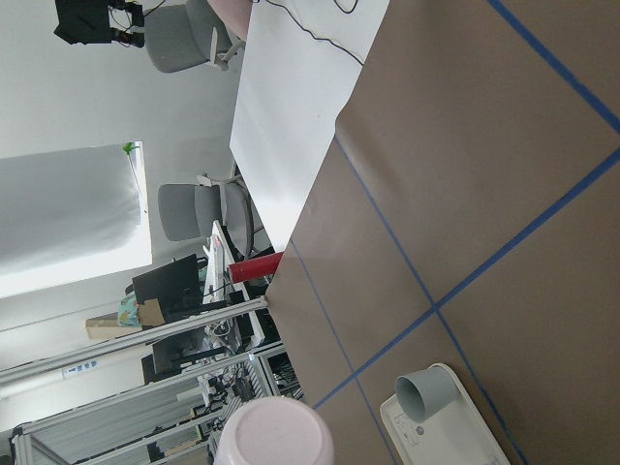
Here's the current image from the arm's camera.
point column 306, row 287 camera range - 121.9 cm
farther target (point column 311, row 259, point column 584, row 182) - Point column 311, row 259
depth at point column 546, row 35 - 48.5 cm
